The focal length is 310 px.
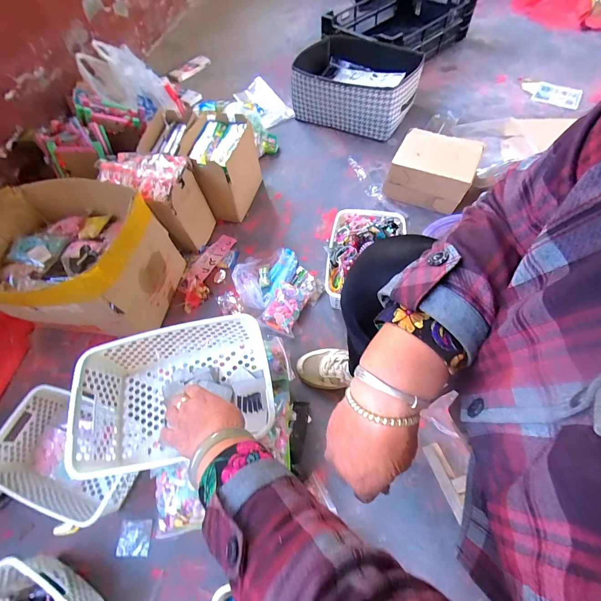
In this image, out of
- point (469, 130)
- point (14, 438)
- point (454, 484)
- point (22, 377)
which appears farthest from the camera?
point (469, 130)

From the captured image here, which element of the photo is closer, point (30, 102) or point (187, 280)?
point (187, 280)

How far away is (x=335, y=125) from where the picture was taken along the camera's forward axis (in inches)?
49.01

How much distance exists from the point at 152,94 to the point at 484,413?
5.556 ft

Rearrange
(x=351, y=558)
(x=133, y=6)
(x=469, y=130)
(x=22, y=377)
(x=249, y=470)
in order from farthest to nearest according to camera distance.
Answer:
(x=133, y=6)
(x=469, y=130)
(x=22, y=377)
(x=249, y=470)
(x=351, y=558)

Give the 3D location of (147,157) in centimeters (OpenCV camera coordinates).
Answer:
(-43.8, -40.9, 89.7)

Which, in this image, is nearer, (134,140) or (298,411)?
(298,411)

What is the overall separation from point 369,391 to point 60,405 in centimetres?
83.4

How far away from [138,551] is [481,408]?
0.724 meters

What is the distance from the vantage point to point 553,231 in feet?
0.654

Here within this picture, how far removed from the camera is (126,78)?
1250 mm

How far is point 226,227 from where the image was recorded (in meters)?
1.039

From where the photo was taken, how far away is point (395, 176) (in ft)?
3.143

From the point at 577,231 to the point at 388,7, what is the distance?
79.02 inches

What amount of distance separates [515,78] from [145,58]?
2071 mm

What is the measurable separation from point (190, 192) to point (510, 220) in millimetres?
828

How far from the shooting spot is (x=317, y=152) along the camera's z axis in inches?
47.97

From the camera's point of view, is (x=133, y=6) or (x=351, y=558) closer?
(x=351, y=558)

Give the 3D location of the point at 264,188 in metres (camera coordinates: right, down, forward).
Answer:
(-0.129, -0.399, 1.114)

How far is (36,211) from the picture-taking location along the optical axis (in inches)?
33.85

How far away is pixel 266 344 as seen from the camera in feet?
2.204

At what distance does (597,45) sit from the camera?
1.461 m

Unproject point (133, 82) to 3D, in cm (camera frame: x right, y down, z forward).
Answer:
(-68.3, -88.9, 127.8)
